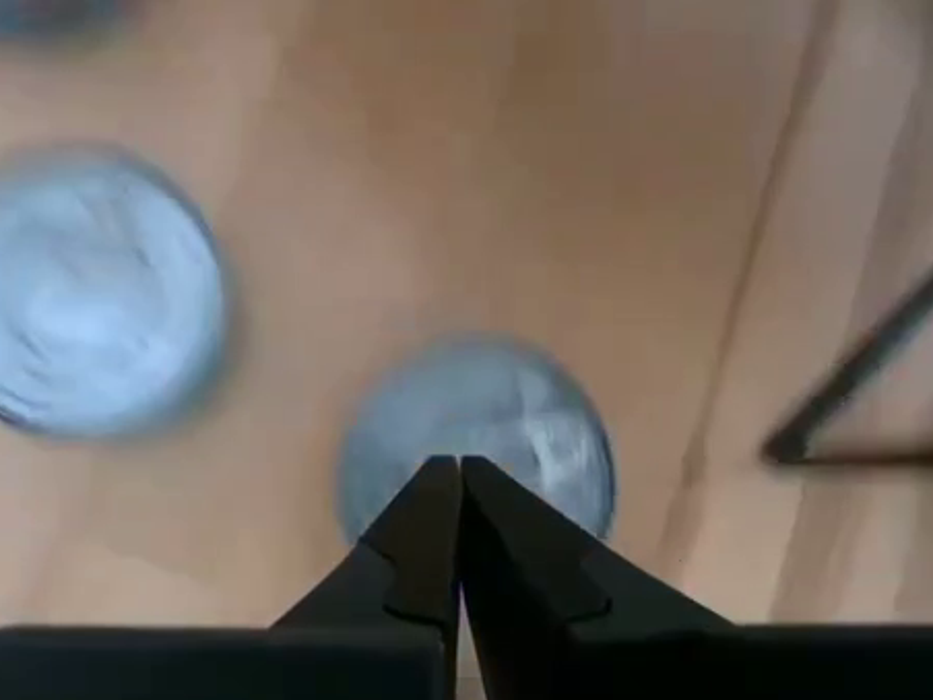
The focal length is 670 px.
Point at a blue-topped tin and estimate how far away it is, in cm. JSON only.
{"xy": [475, 438], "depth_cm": 22.8}
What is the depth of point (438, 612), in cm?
6.1
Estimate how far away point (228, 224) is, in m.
0.229
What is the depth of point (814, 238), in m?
0.258
